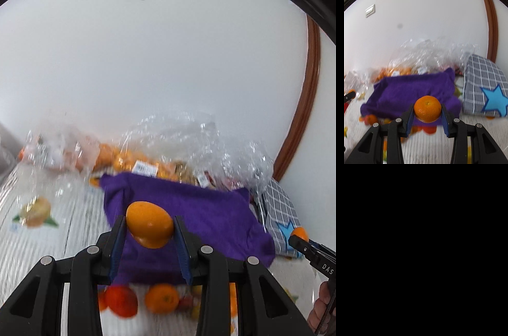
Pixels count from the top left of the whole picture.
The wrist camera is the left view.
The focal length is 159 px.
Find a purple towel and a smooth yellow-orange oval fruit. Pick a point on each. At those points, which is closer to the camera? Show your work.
Purple towel: at (209, 214), depth ≈ 34.4 cm
Smooth yellow-orange oval fruit: at (148, 224), depth ≈ 10.5 cm
Comparison: 10.5 < 34.4
Closer: smooth yellow-orange oval fruit
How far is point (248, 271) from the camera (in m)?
0.055
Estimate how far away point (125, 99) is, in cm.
38.4
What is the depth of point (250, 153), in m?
0.340
